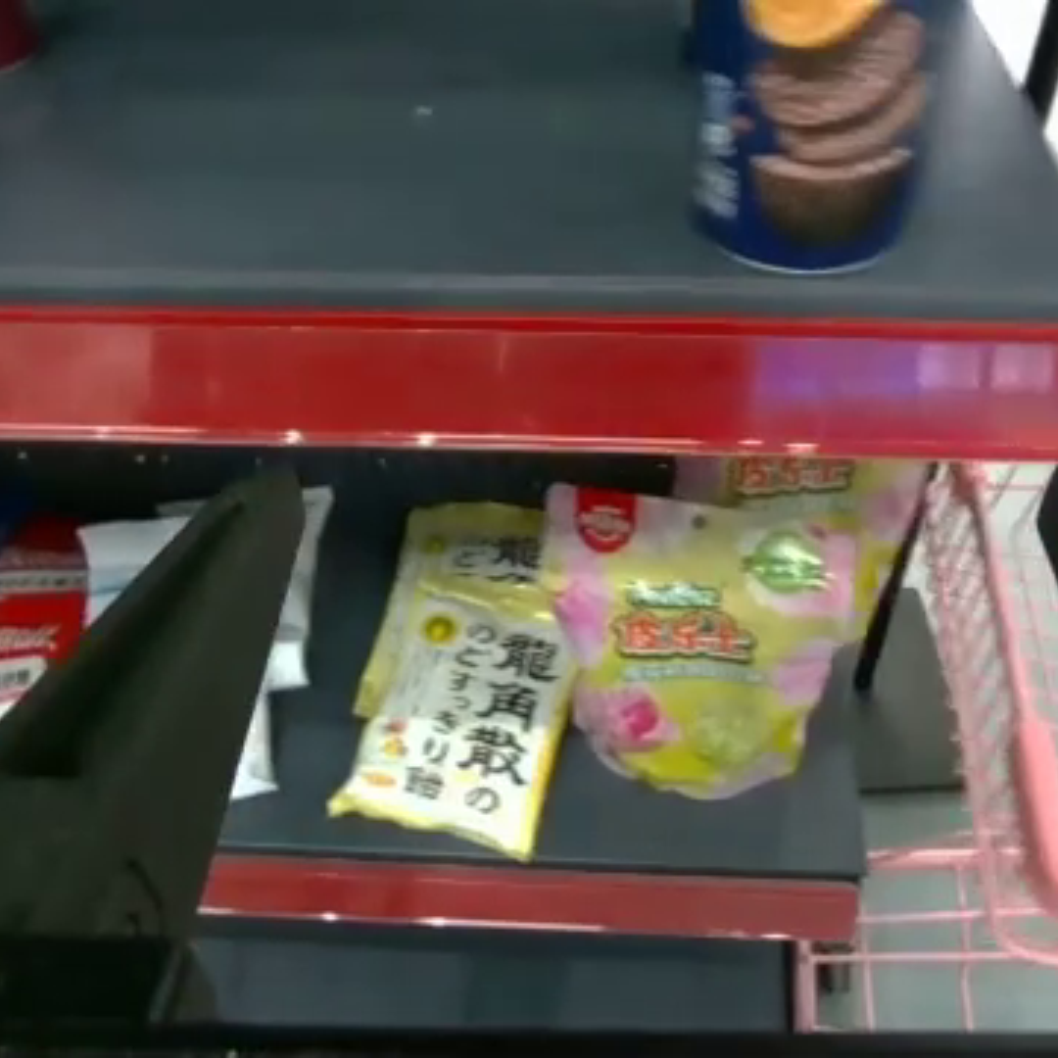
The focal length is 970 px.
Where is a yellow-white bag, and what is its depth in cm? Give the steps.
Pixel: (465, 721)
Opposite edges: (431, 829), (497, 585)
Span in the image = sqrt((497 - 431)^2 + (829 - 585)^2) = 253 px
Actual span ≈ 17.4 cm
Distance from the camera = focal length * actual span / span in the image = 970 * 17.4 / 253 = 66.7 cm
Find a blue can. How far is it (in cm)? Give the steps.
Pixel: (818, 121)
Opposite edges: (697, 136), (921, 136)
Span in the image = 921 - 697 = 224 px
Actual span ≈ 5.8 cm
Distance from the camera = focal length * actual span / span in the image = 970 * 5.8 / 224 = 25.1 cm
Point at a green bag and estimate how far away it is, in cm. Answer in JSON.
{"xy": [730, 650], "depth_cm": 52.8}
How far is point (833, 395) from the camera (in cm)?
27.3
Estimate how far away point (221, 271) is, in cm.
28.1
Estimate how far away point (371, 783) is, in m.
0.599
